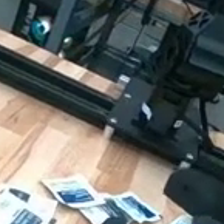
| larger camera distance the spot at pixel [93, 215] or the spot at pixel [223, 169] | the spot at pixel [223, 169] |
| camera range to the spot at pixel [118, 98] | 0.746 metres |
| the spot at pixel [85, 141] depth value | 0.610 metres |
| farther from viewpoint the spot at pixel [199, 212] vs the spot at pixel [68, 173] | the spot at pixel [68, 173] |
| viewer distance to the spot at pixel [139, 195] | 0.547 metres |
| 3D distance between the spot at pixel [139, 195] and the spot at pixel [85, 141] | 0.105 metres |
